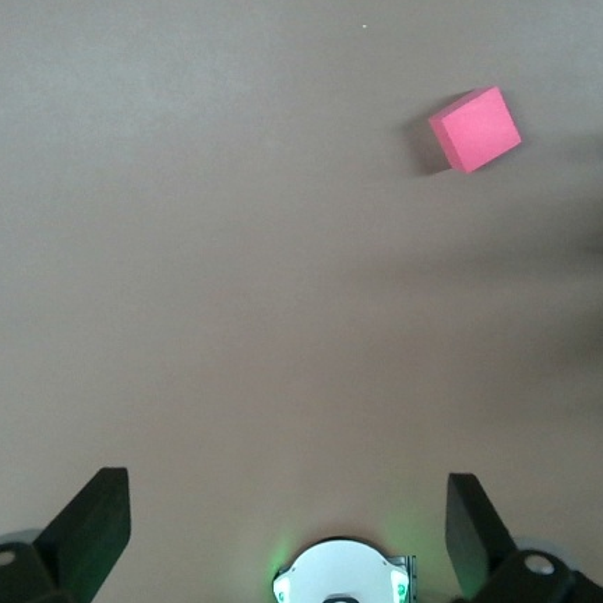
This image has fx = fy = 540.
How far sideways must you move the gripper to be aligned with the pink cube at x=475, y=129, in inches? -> Right by 6.1 in.
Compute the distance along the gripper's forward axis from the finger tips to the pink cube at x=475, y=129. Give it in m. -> 0.367 m.
